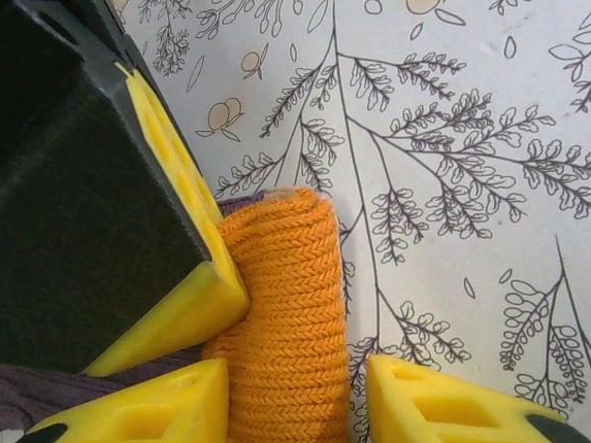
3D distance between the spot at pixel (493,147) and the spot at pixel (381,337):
2 in
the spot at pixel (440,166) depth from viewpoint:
4 in
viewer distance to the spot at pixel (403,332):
4 in
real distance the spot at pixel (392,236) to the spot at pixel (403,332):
1 in
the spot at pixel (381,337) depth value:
4 in
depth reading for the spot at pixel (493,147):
4 in
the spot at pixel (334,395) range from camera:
4 in
